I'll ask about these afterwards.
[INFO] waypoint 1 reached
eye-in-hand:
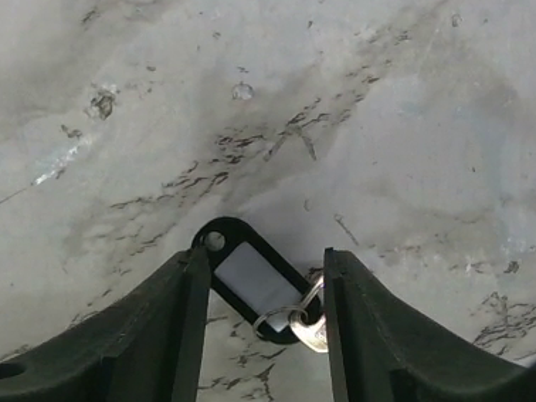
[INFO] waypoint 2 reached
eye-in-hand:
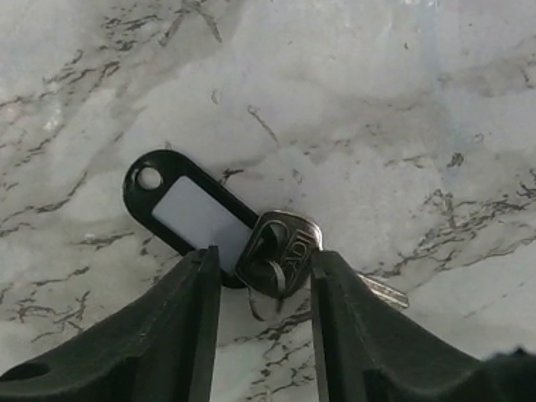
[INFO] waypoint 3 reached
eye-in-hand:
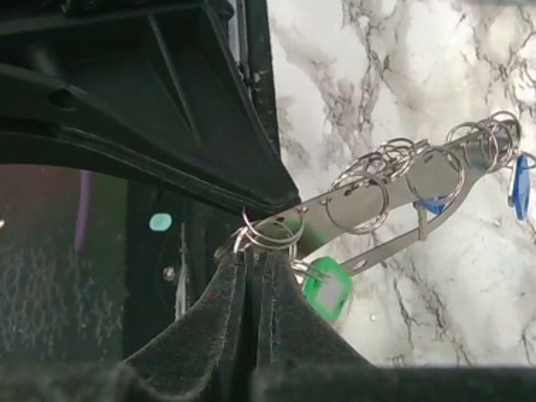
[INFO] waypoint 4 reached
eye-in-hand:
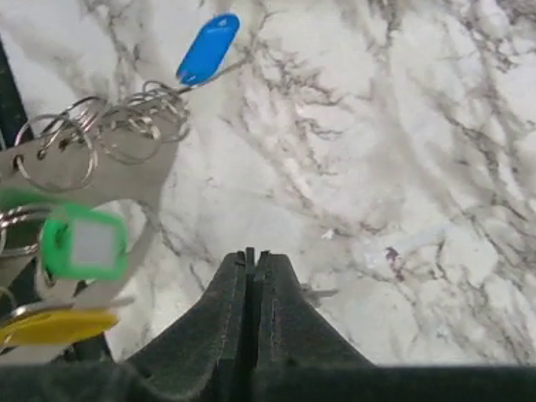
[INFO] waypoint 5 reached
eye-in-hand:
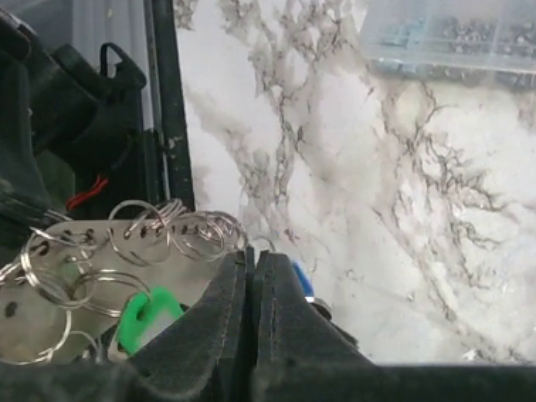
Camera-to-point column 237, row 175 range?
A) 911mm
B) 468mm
B) 468mm

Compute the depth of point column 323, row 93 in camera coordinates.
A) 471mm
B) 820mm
A) 471mm

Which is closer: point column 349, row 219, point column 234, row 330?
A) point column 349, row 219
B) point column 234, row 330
B) point column 234, row 330

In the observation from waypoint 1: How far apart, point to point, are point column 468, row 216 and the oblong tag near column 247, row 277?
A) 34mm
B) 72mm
B) 72mm

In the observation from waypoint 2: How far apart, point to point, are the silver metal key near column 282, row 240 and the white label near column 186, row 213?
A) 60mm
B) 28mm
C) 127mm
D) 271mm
B) 28mm

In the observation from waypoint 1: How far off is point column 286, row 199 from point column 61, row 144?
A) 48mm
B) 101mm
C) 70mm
C) 70mm

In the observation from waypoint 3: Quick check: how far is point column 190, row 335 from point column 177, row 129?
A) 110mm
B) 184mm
A) 110mm

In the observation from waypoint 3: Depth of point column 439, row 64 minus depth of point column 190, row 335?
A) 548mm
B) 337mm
B) 337mm

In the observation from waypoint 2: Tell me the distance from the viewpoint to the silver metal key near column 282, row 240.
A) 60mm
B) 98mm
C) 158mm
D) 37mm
C) 158mm

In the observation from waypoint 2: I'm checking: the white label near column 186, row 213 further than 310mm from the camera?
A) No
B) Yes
A) No

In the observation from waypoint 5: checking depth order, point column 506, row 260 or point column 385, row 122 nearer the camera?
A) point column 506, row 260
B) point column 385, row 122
A) point column 506, row 260

